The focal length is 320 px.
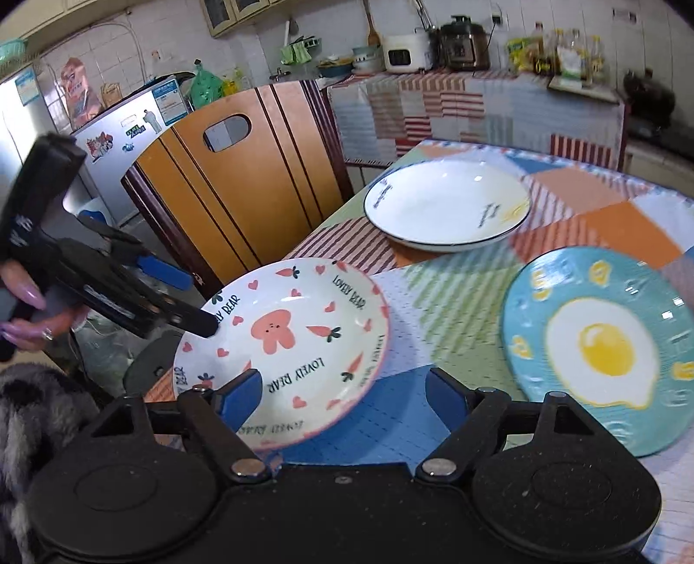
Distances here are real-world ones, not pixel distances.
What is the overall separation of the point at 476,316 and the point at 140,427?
263mm

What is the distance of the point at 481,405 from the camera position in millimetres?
84

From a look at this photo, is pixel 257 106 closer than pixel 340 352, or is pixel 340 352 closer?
pixel 340 352

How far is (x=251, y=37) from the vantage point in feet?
5.65

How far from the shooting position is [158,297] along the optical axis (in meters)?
0.19

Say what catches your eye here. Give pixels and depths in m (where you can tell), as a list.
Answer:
- wooden chair (243,182): 0.532 m
- blue fried-egg plate (603,342): 0.199 m
- sun (516,212)

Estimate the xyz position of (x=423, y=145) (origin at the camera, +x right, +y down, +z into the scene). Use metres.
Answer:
(0.157, -0.303, 0.565)

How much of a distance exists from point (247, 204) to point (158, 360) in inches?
21.54

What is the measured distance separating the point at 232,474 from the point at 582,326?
0.902ft

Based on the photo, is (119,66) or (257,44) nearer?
(119,66)

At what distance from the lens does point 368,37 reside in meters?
1.36

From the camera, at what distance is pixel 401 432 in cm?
21.4

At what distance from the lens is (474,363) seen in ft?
0.77

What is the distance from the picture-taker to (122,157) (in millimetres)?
871

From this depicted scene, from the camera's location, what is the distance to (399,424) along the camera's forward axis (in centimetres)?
21.8

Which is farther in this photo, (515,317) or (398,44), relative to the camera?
(398,44)

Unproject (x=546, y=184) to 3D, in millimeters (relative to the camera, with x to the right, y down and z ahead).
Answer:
(296, -169, 381)

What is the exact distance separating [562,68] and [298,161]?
4.218 ft
